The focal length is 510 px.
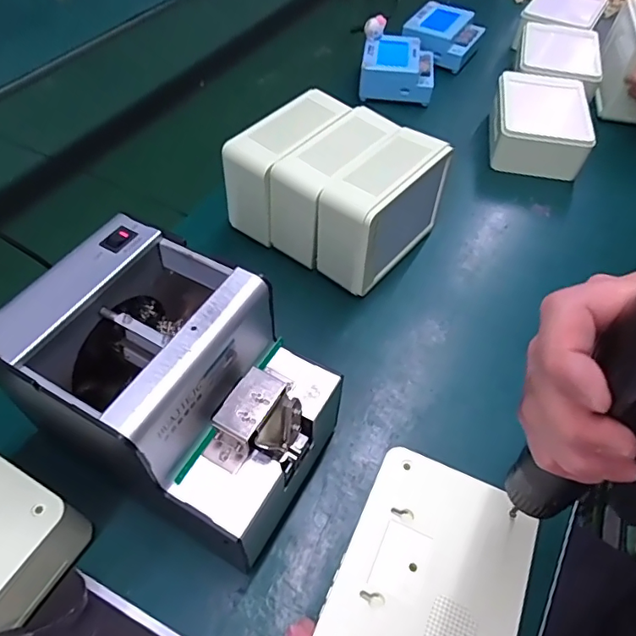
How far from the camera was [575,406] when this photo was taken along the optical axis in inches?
7.80

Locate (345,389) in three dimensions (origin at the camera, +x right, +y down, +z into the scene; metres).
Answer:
(0.023, 0.061, 0.430)

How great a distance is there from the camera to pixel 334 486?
0.381 meters

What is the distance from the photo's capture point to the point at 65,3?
905 mm

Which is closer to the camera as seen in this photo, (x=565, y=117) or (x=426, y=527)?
(x=426, y=527)

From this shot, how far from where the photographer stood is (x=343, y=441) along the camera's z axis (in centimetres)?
40.3

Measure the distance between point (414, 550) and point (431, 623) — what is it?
4.0 cm

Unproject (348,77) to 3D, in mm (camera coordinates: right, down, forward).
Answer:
(51, -395, 843)

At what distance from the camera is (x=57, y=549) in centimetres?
32.8

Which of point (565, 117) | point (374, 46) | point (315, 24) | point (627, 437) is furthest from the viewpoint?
point (315, 24)

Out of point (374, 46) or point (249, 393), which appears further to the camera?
point (374, 46)

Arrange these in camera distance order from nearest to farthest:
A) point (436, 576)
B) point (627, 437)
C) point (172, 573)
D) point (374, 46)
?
point (627, 437) < point (436, 576) < point (172, 573) < point (374, 46)

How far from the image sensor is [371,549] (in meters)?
0.307

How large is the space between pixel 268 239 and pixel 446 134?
0.343m

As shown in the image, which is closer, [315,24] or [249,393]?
[249,393]

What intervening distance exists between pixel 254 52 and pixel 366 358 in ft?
1.882

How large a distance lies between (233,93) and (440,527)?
2.219 feet

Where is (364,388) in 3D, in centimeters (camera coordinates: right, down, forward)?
(4.0, 6.0, 43.2)

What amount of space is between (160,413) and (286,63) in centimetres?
69.9

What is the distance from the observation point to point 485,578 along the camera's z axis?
0.976 feet

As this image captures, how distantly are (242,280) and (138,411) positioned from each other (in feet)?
0.325

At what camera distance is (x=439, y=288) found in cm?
50.7

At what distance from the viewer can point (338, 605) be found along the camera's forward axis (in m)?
0.289
